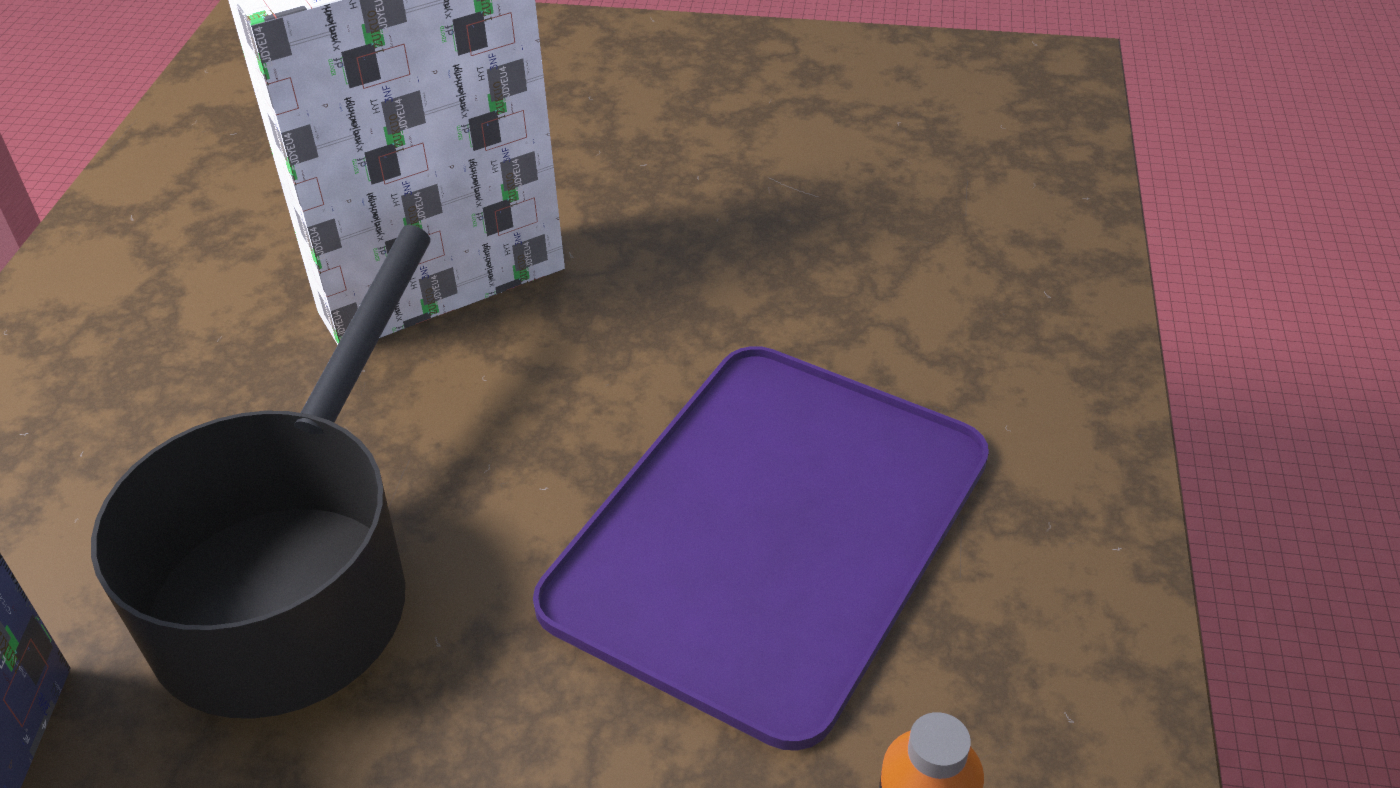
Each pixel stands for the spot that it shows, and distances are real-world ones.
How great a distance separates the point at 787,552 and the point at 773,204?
386mm

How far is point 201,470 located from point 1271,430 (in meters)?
1.85

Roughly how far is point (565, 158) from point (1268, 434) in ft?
4.85

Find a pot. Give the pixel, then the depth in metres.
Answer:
[263,541], 0.901 metres

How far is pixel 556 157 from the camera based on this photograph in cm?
121.9

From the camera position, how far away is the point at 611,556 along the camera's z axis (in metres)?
0.89

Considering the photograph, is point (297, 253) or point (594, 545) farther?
point (297, 253)

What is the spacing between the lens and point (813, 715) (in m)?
0.80

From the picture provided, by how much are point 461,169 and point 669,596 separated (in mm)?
358

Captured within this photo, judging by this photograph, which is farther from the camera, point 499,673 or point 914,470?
point 914,470

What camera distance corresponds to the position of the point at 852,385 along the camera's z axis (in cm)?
99.2

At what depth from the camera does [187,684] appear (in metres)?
0.79

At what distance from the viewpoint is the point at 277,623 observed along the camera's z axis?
751 mm

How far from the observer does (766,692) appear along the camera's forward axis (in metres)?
0.81

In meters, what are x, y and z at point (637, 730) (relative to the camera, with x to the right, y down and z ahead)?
(-0.037, 0.201, 0.799)

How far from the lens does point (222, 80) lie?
132.1cm

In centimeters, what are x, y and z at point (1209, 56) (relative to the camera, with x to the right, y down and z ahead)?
(115.7, -76.7, 304.3)

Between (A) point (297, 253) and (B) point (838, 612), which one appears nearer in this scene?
(B) point (838, 612)
